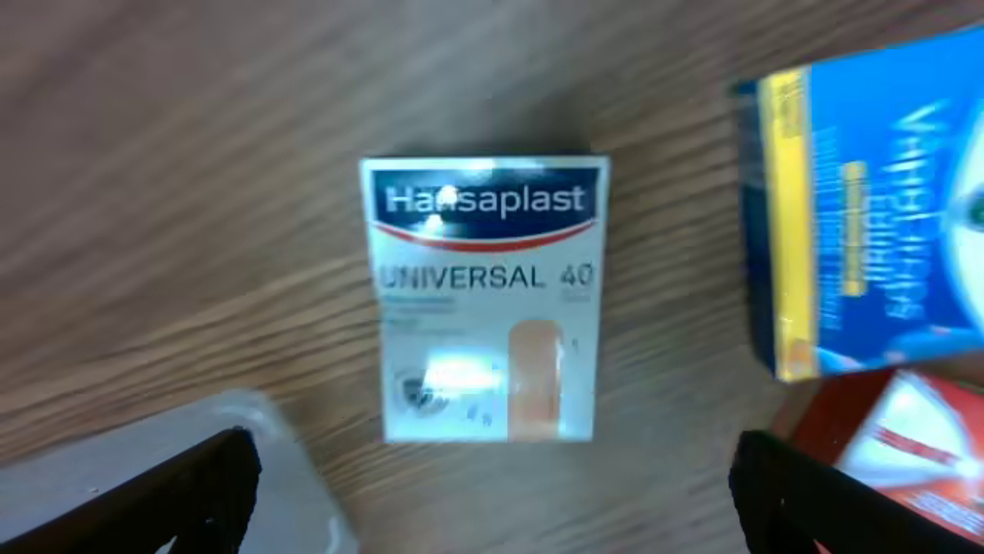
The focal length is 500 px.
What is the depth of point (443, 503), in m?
0.247
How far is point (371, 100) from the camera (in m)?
0.189
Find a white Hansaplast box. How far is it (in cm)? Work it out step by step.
Position in the image: (486, 223)
Endpoints: (378, 299), (600, 299)
Apparent size = 600 - 378 = 222 px
Physical size: about 7.6 cm
Distance = focal length * physical size / apparent size = 500 * 7.6 / 222 = 17.1 cm
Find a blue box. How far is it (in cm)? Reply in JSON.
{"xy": [863, 123], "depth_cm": 15.7}
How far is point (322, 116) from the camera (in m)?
0.192
